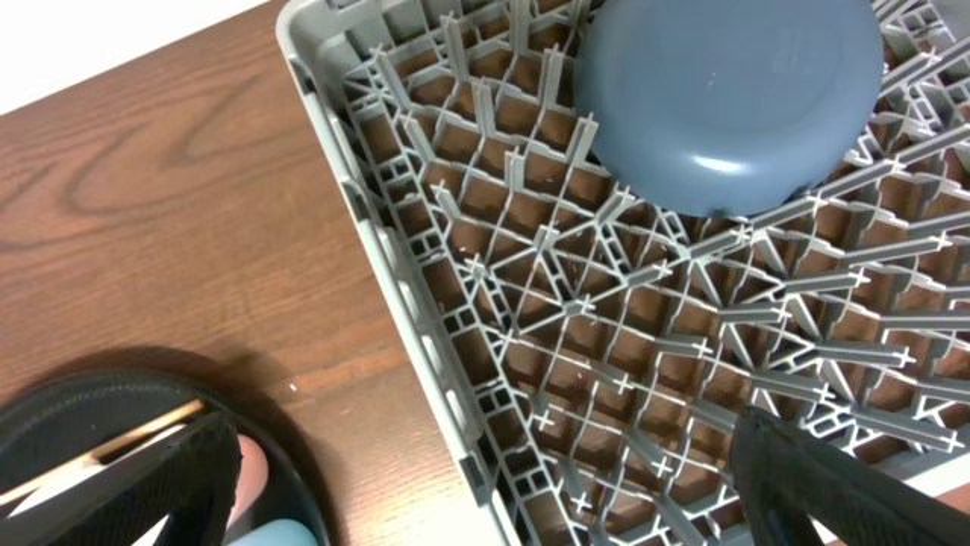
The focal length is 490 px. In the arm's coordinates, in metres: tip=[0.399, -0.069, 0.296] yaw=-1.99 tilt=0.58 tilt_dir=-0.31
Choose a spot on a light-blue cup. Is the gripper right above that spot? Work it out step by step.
Light-blue cup: pixel (725, 85)
Spot straight below the gripper: (507, 369)
Offset right in the picture ≈ 0.138 m
Offset up in the picture ≈ 0.181 m
Picture right, in the arm's axes = (cos(yaw), sin(yaw)) = (cos(-1.99), sin(-1.99)) = (-0.407, -0.913)
Picture up, in the arm's axes = (-sin(yaw), cos(yaw)) = (0.913, -0.407)
Move = offset right × picture right + offset up × picture up = 0.138 × (-0.407, -0.913) + 0.181 × (0.913, -0.407) = (0.109, -0.200) m
New position = tip + move = (0.399, -0.069) + (0.109, -0.200) = (0.508, -0.269) m
Distance to move = √(0.109² + (-0.200)²) = 0.228 m
Lined up (within 0.02 m)? 0.228 ≥ 0.02, so no
